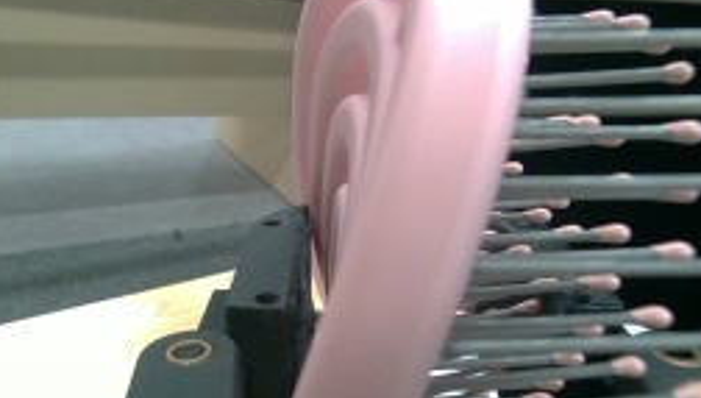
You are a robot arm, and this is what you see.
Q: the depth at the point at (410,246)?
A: About 4.6 centimeters from the camera.
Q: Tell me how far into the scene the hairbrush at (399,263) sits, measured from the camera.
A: About 4.6 centimeters from the camera.
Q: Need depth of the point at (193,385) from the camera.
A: Estimated at 6.7 centimeters.
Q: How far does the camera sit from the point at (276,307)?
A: I'd say 8.0 centimeters.
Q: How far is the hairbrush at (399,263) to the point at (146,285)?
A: roughly 148.8 centimeters
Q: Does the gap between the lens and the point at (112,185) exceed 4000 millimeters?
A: No
